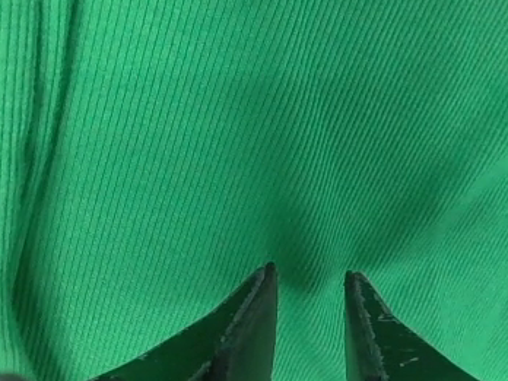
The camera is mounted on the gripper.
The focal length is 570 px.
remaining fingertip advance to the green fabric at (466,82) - 1.1 in
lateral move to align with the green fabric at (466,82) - right: 1.5 in
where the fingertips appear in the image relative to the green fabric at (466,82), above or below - below
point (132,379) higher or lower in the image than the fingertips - lower
